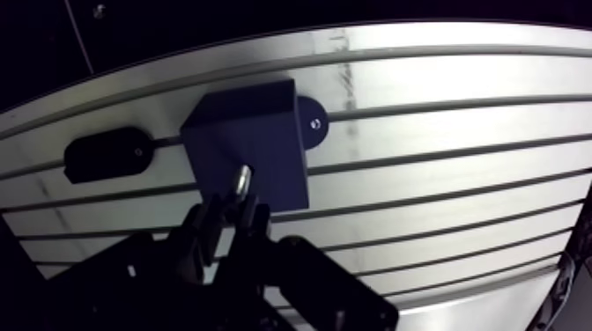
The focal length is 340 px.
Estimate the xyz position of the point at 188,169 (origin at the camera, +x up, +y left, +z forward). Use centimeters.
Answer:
(0.5, 9.6, 30.4)

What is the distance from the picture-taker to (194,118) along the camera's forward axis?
218 mm

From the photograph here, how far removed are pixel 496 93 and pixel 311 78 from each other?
171mm

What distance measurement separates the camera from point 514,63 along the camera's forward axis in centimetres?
24.4

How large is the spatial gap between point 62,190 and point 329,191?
0.30 m

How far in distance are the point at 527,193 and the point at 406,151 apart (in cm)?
17.5

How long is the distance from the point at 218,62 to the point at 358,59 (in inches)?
4.35

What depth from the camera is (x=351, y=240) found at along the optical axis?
35.1 centimetres

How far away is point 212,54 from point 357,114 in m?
0.13

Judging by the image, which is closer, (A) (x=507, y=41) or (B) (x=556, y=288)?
(A) (x=507, y=41)

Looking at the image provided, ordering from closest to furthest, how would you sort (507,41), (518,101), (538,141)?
(507,41) → (518,101) → (538,141)

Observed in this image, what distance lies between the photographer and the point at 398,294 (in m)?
0.41

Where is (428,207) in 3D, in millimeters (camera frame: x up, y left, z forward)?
(-34, -141, 329)

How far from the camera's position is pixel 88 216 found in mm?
336

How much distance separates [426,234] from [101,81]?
365 millimetres

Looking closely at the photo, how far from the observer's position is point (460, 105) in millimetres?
272

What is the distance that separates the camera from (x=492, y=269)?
1.278ft

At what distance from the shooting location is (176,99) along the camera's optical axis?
0.27 meters

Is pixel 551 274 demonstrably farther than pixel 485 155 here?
Yes

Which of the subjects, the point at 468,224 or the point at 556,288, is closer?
the point at 468,224

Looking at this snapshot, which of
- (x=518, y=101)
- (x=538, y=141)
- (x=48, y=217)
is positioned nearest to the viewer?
(x=518, y=101)

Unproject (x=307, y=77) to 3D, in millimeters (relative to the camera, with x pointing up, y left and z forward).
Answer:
(76, -12, 259)

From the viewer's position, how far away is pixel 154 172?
305 millimetres
